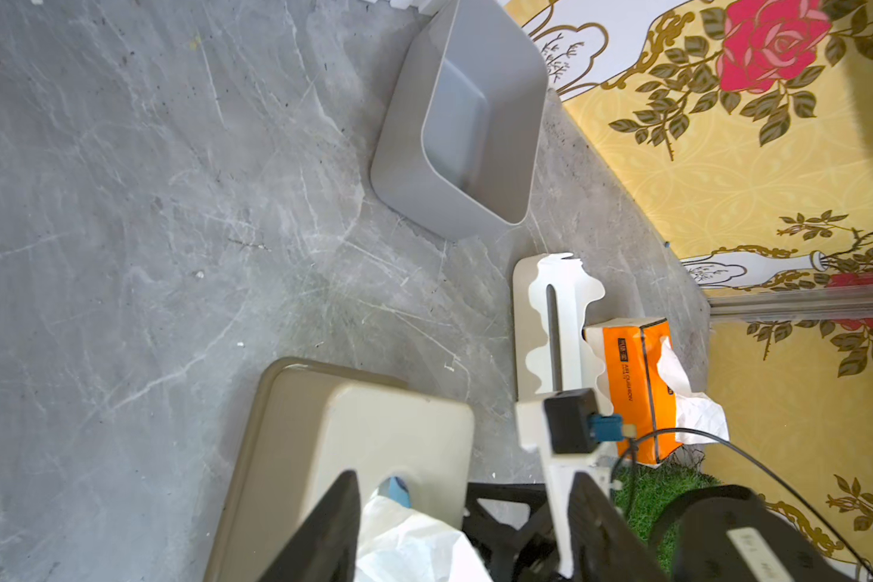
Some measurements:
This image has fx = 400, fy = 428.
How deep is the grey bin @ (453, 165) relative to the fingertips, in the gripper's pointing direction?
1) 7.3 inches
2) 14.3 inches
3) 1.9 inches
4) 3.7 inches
2)
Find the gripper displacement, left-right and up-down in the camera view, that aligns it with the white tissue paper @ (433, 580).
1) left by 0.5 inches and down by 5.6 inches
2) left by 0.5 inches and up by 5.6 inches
1)
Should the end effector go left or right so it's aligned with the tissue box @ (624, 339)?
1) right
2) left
1)
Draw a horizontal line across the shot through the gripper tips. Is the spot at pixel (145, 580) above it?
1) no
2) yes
1)
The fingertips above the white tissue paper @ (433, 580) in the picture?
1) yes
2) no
1)
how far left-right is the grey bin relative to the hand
Left by 0.2 inches
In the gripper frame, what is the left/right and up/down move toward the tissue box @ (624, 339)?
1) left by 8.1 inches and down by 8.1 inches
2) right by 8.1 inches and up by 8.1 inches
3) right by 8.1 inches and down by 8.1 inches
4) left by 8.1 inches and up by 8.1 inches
3)
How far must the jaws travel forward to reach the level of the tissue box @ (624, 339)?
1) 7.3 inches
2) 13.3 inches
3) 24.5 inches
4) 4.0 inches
2)
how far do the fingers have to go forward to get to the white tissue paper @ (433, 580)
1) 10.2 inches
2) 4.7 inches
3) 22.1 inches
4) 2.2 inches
4)
